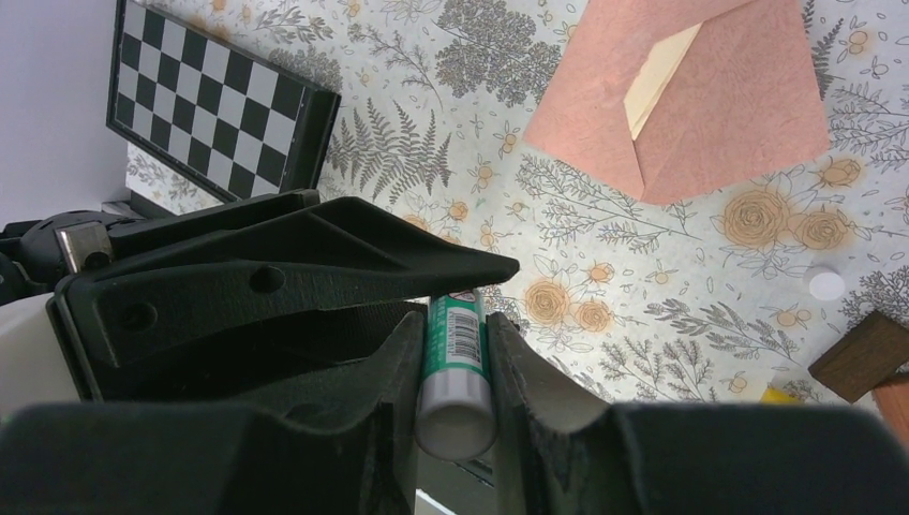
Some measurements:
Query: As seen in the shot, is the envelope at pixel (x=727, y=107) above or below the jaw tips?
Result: The envelope at pixel (x=727, y=107) appears above the jaw tips in the shot.
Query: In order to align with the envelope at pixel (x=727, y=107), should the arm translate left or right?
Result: Right, I think.
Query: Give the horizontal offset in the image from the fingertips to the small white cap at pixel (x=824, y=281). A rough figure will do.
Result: Something like 24 centimeters to the right.
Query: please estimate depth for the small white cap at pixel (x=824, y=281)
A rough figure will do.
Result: 31 centimeters from the camera.
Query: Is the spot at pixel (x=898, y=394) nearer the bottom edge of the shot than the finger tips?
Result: Yes.
